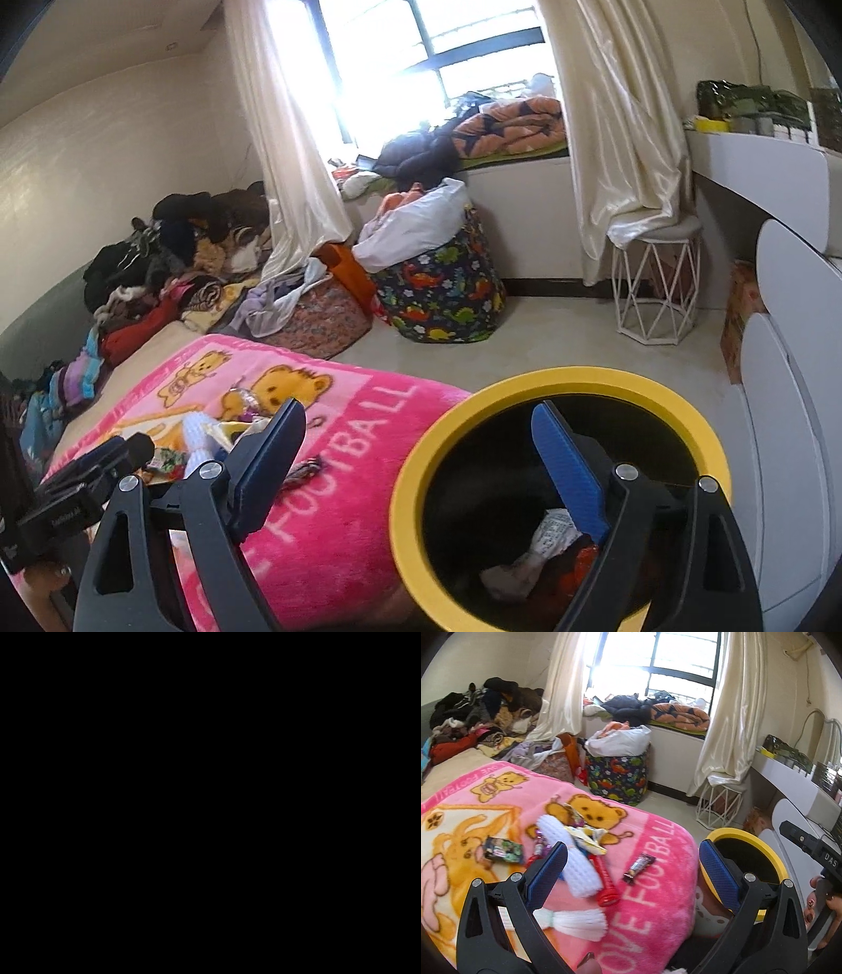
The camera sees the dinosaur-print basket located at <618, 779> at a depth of 120.3 centimetres.
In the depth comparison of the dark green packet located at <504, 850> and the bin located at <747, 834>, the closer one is the dark green packet.
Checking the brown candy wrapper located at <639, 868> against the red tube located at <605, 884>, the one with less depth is the red tube.
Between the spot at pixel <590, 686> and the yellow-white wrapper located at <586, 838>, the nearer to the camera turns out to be the yellow-white wrapper located at <586, 838>.
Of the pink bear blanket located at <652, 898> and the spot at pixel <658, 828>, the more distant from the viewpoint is the spot at pixel <658, 828>.
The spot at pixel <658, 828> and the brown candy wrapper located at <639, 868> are 14.1 centimetres apart.
